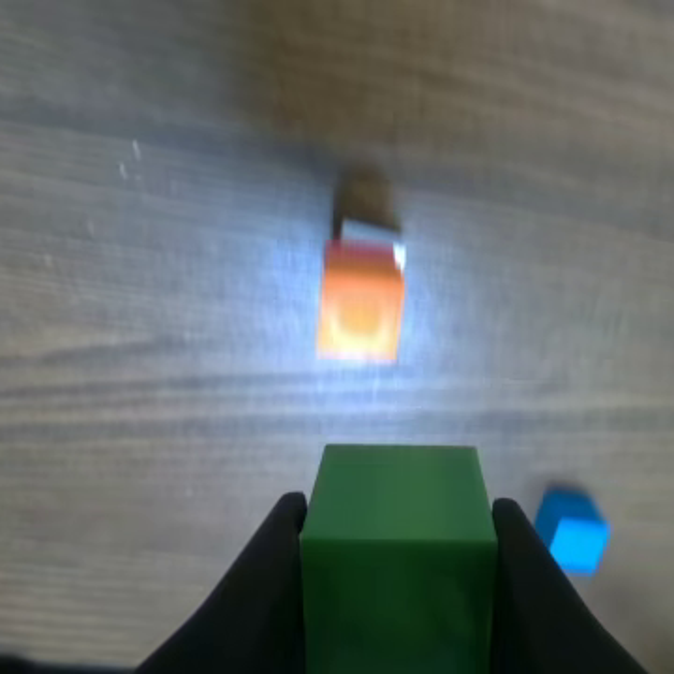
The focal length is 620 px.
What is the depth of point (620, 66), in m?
0.244
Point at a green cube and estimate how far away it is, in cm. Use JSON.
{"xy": [399, 540], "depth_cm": 8.1}
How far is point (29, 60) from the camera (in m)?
0.230
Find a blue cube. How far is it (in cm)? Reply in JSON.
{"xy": [570, 523], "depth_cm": 28.9}
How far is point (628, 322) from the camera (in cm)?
28.1
